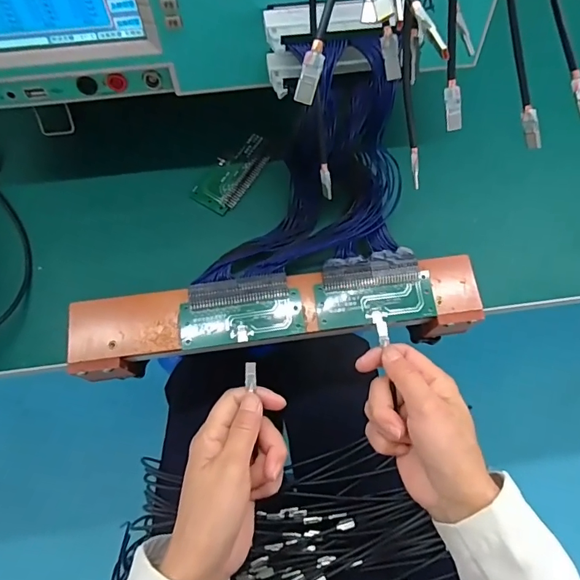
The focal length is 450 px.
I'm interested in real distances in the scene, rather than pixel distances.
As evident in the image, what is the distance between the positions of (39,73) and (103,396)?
134.1 cm

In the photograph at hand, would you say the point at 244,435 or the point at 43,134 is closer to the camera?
the point at 244,435

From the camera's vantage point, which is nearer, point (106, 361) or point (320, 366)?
point (106, 361)

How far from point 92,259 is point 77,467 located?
4.284ft

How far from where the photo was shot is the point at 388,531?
42.6 centimetres

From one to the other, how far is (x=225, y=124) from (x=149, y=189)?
95 millimetres

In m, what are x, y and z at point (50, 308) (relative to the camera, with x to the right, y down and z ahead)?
(-0.208, 0.016, 0.400)

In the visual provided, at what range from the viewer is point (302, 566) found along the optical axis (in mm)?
419

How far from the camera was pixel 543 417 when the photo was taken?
1542 millimetres

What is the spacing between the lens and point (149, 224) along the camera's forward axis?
420 millimetres

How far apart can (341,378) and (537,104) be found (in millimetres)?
350

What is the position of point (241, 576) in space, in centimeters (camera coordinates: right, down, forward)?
(-4.4, 25.9, 42.1)

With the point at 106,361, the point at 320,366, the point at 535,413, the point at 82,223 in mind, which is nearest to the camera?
the point at 106,361

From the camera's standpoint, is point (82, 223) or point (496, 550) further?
point (82, 223)

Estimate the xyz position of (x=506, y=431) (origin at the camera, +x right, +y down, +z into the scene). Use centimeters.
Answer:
(78.4, 51.0, 163.7)

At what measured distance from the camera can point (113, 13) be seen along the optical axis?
29.4 cm

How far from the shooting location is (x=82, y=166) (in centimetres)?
45.4

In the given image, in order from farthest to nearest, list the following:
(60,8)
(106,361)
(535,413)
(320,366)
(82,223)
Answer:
(535,413) → (320,366) → (82,223) → (106,361) → (60,8)

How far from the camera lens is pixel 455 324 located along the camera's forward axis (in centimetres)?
37.7

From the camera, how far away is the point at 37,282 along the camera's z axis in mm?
394

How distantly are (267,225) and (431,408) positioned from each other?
20.7cm

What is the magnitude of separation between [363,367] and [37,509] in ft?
4.867

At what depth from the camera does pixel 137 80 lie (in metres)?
0.334
